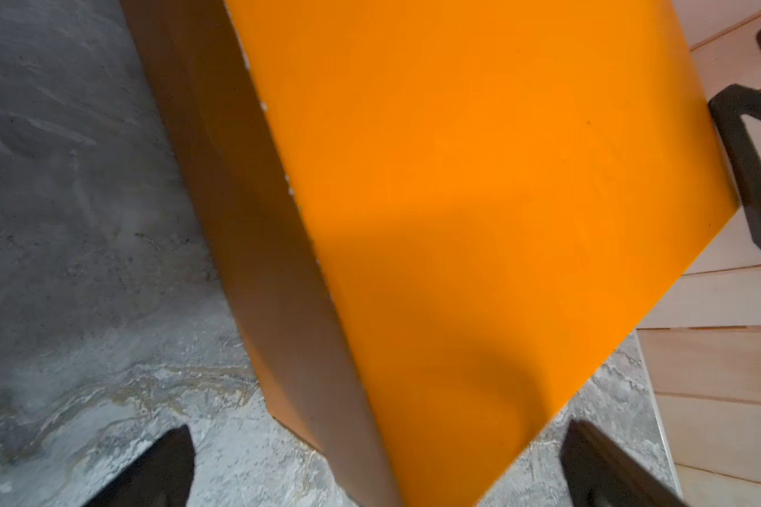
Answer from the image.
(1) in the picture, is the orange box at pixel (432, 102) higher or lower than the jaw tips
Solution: higher
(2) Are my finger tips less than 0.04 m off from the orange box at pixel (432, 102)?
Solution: no
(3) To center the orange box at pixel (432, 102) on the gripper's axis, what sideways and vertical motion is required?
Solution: right 0.013 m and up 0.070 m
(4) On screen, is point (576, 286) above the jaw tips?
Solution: yes
